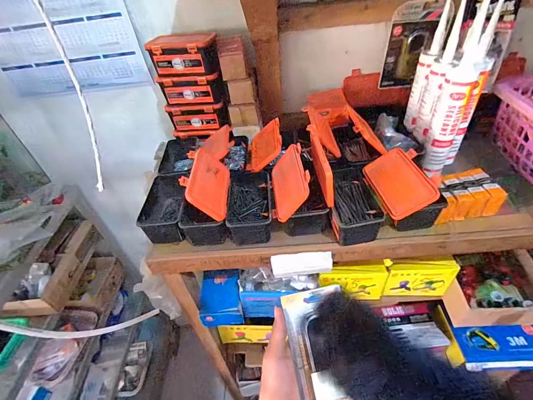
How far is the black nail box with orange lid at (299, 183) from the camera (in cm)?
51.9
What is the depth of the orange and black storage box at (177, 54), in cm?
62.1
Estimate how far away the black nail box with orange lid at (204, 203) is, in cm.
52.7
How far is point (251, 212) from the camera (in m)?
0.525
